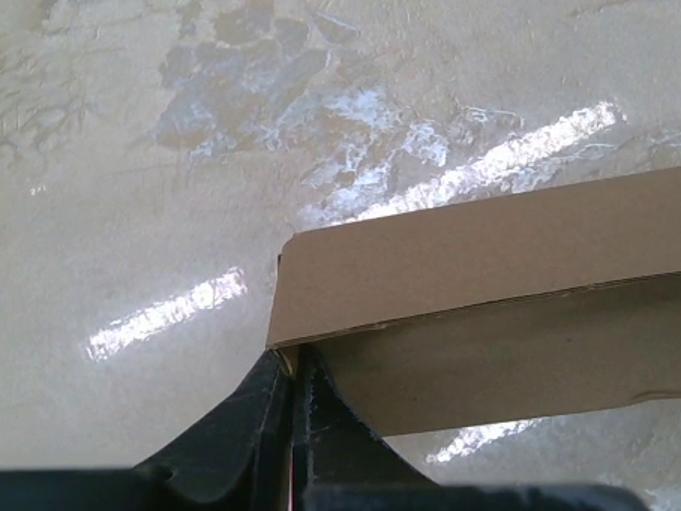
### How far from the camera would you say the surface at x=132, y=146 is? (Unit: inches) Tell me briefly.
From the viewpoint of this photo, the surface at x=132, y=146 is 10.0 in away.

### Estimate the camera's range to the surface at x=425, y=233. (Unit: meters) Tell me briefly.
The distance between the lens and the surface at x=425, y=233 is 0.151 m.

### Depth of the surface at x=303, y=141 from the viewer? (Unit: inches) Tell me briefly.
From where the picture was taken, the surface at x=303, y=141 is about 9.8 in away.

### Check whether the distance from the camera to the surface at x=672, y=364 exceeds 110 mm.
Yes

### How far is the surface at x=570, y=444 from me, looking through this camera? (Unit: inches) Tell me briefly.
The camera sees the surface at x=570, y=444 at a depth of 9.1 in.

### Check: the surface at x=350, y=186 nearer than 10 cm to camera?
No

